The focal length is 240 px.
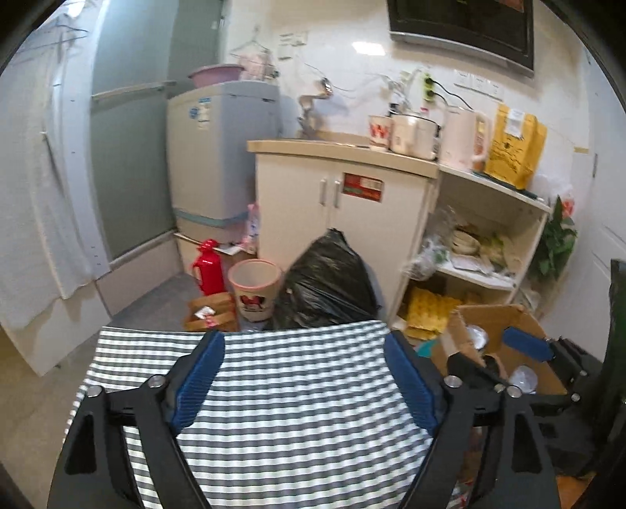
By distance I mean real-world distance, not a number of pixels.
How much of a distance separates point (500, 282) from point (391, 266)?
47.6 cm

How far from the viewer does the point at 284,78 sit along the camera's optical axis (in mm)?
1064

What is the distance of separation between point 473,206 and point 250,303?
115.9 cm

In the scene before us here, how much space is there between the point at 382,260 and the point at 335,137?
0.704 m

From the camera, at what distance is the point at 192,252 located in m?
1.280

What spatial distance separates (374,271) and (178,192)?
1051 millimetres

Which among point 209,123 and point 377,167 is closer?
point 377,167

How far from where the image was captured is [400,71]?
791 millimetres

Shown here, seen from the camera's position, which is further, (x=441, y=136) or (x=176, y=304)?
(x=176, y=304)

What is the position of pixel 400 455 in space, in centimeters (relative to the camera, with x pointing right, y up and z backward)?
(12.8, -24.8, -23.1)

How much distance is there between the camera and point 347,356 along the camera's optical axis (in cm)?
38.6

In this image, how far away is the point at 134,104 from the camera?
77.2 centimetres

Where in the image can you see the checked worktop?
(297, 391)

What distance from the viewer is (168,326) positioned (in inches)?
41.36

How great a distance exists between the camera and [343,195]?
84.0 cm

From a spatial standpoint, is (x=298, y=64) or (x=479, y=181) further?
(x=298, y=64)

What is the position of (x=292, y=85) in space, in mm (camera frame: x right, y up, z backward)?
(-64, 1029, -1068)

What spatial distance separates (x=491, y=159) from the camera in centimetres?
66.5
